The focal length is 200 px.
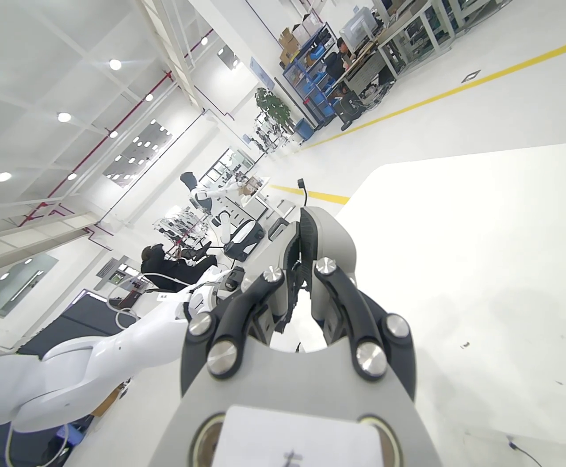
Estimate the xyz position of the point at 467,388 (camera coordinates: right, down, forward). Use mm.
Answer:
(203, 207, 239)

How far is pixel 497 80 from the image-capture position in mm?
1602

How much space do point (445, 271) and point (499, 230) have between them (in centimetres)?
10.5

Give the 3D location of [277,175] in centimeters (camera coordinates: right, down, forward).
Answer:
(-55.3, -105.1, 482.9)

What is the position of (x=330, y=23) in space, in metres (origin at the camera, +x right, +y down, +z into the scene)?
(0.604, -3.929, 3.968)

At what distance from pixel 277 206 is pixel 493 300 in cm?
313.6

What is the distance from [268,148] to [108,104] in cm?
392.6

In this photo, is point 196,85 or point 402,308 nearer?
point 402,308

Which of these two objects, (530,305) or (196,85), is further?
(196,85)

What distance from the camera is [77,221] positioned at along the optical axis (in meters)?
5.208

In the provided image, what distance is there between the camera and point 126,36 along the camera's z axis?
4.116 metres

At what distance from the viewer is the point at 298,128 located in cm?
486.6

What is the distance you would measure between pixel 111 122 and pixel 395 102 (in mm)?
6858

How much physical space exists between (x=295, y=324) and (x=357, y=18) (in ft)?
15.087

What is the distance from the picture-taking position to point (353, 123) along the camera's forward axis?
3529 millimetres

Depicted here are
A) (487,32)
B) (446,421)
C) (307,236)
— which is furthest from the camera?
(487,32)

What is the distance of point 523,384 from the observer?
21.1 centimetres

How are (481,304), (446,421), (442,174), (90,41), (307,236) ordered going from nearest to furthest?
(307,236)
(446,421)
(481,304)
(442,174)
(90,41)

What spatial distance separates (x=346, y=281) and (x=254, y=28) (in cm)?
536.8

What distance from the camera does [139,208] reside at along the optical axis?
563.5 centimetres

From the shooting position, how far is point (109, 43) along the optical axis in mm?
3958

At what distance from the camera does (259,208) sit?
3.349 m
